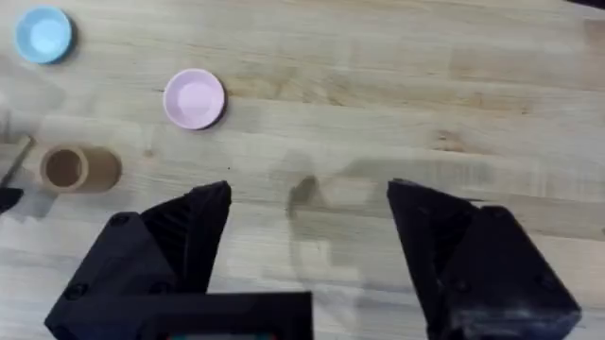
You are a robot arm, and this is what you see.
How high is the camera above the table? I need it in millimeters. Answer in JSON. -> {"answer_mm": 439}
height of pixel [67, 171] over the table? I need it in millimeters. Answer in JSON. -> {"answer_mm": 33}
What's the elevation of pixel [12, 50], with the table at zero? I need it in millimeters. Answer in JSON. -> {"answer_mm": 0}
